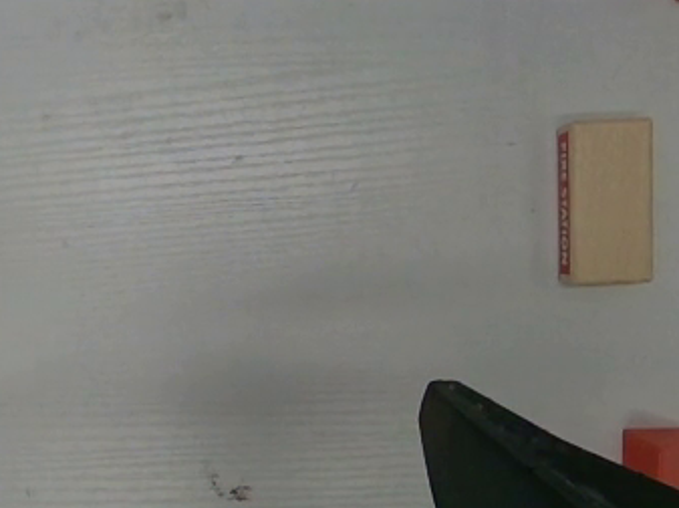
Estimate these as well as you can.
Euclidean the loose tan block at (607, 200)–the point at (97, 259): 0.191 meters
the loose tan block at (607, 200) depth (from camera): 0.303 meters
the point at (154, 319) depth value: 0.301 meters
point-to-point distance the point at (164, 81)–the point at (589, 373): 0.198 meters
